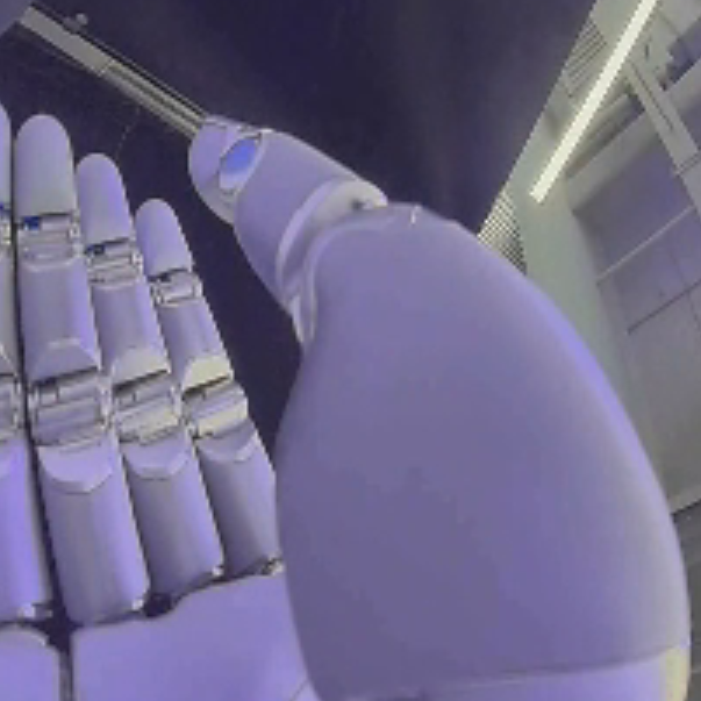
Quick one: depth of the surface at (x=430, y=50)? Tell me briefly. The surface at (x=430, y=50) is at a depth of 1.14 metres.
Quick one: depth of the surface at (x=458, y=5)? Tell me briefly. The surface at (x=458, y=5) is at a depth of 1.09 metres.
Quick one: depth of the surface at (x=287, y=106)? Tell me briefly. The surface at (x=287, y=106) is at a depth of 1.13 metres.
Quick one: depth of the surface at (x=674, y=120)? Tell me briefly. The surface at (x=674, y=120) is at a depth of 2.11 metres.
Quick one: depth of the surface at (x=636, y=238)? Tell me briefly. The surface at (x=636, y=238) is at a depth of 2.59 metres.
Quick one: depth of the surface at (x=137, y=71)? Tell me briefly. The surface at (x=137, y=71) is at a depth of 0.88 metres.
camera to the surface at (x=601, y=263) distance pls
Tell me briefly. The camera sees the surface at (x=601, y=263) at a depth of 2.73 metres.
